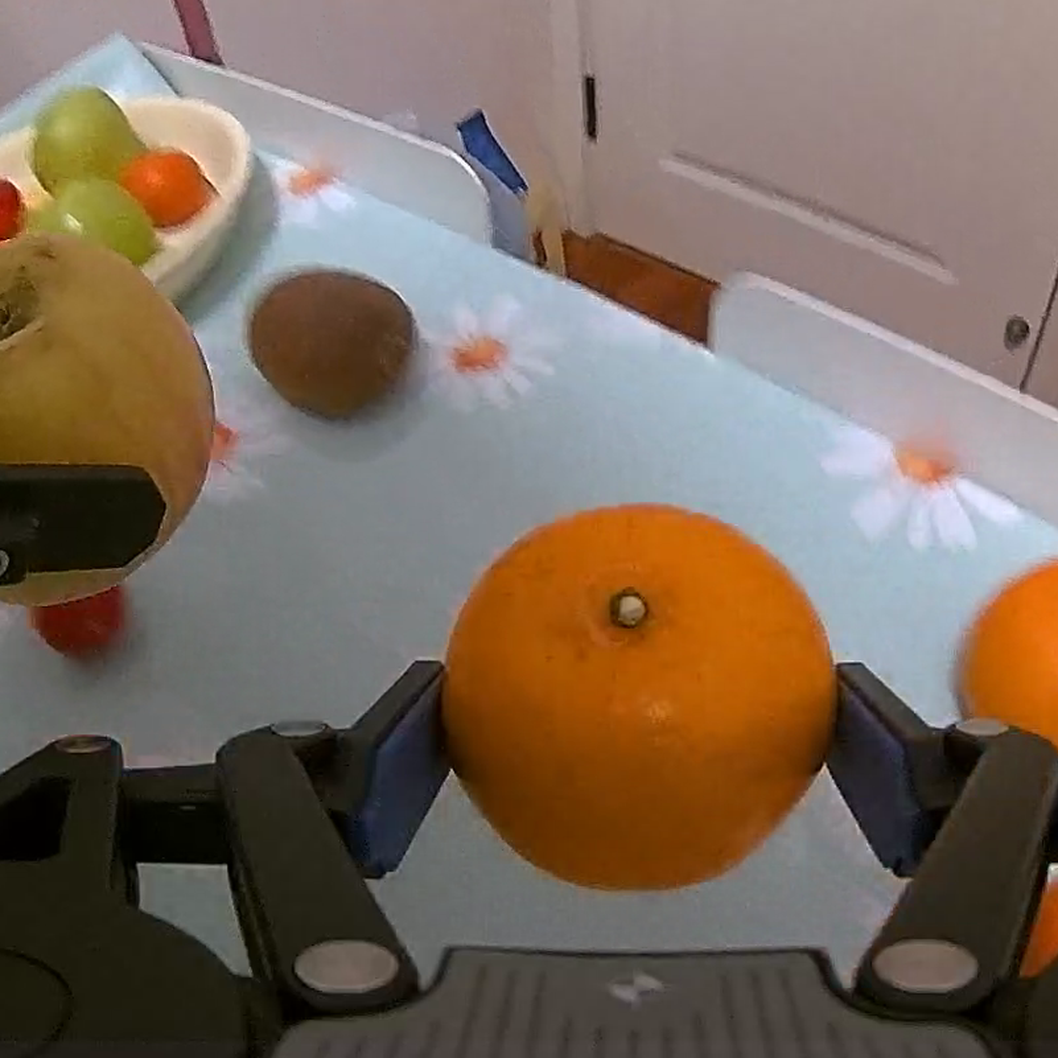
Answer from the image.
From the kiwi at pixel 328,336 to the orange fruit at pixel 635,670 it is 22.5 cm.
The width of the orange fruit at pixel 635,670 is 5.0 cm.
